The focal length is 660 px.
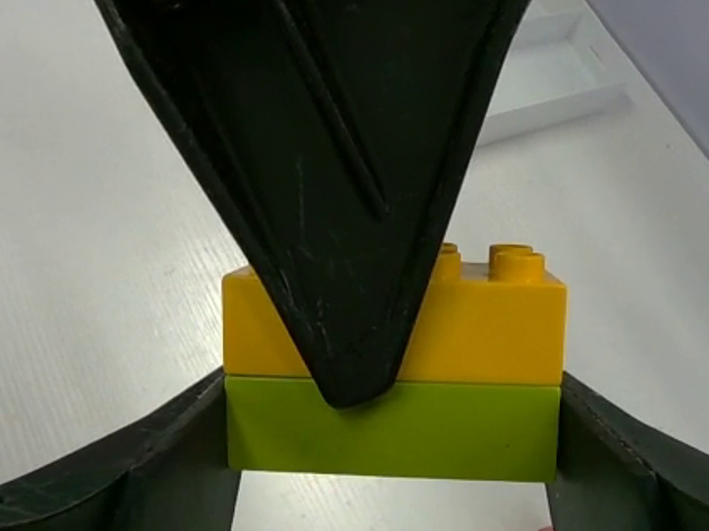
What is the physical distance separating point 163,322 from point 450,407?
264 mm

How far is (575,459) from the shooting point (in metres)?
0.110

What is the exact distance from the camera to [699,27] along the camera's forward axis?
1.822ft

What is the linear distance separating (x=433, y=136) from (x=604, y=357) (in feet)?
1.175

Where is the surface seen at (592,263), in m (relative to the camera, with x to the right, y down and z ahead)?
(0.168, -0.001, 0.458)

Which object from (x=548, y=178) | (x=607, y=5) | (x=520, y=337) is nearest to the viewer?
(x=520, y=337)

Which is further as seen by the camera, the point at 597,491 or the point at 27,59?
the point at 27,59

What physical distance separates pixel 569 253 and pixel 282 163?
38.4 cm

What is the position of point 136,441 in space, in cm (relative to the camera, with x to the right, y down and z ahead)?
(-3.3, 2.7, 10.1)

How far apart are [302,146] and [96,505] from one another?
0.060 meters

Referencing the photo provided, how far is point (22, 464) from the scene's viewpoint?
0.306 metres

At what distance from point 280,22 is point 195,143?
2.2 centimetres

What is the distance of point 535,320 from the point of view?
0.391 feet

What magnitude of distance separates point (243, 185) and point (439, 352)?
4.6 centimetres

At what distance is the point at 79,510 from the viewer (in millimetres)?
73

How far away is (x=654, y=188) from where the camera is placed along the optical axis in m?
0.514

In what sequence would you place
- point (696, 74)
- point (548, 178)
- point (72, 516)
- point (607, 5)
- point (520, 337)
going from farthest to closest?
point (607, 5) → point (696, 74) → point (548, 178) → point (520, 337) → point (72, 516)

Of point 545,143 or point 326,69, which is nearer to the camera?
point 326,69

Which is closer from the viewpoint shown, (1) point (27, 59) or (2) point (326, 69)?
(2) point (326, 69)

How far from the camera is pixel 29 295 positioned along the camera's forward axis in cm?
34.6

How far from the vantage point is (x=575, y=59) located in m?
0.561

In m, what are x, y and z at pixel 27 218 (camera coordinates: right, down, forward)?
(-0.176, -0.025, 0.366)

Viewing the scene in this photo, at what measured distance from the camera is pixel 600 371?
1.361ft
